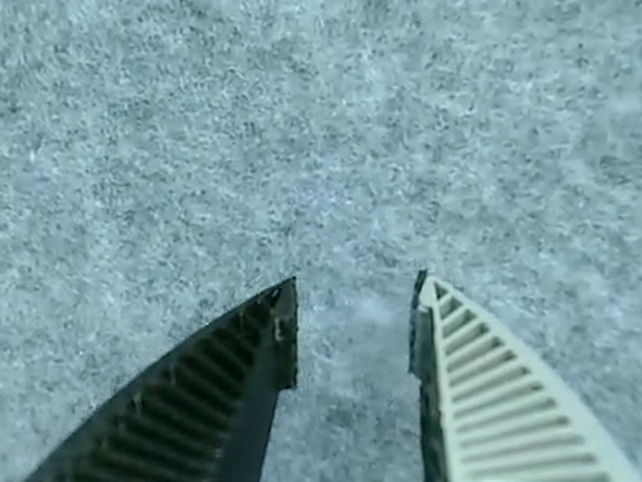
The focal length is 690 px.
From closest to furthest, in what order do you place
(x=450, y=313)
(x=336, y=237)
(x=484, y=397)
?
(x=484, y=397), (x=450, y=313), (x=336, y=237)

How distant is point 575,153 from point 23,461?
0.136 metres

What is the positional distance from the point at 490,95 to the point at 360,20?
0.092 ft

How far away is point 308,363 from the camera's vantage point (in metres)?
0.139

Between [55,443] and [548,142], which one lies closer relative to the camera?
[548,142]

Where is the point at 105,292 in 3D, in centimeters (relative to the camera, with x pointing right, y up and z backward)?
(-4.6, -1.1, -15.0)

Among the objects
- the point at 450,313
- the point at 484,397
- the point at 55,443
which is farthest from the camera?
the point at 55,443

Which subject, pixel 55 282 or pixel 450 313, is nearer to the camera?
pixel 450 313

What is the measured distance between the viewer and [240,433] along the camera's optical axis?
3.84 inches

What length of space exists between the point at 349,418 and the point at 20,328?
0.077 metres

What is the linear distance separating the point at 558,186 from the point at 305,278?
51 millimetres

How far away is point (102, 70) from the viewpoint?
0.144 meters

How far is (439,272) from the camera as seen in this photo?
129mm

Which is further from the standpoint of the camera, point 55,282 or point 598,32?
point 55,282

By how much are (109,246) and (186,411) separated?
6.3 centimetres

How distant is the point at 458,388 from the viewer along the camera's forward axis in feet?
0.305

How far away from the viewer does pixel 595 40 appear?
11.7 centimetres

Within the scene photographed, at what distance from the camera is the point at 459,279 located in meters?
0.129

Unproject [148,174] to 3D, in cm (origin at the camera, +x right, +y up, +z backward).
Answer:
(-3.6, 1.4, -14.4)

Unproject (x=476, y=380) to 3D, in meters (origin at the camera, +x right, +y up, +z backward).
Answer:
(0.021, -0.019, -0.095)

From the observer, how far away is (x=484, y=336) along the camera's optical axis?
10.5 cm

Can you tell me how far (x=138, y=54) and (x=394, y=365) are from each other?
0.081 m

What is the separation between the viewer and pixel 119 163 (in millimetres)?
145
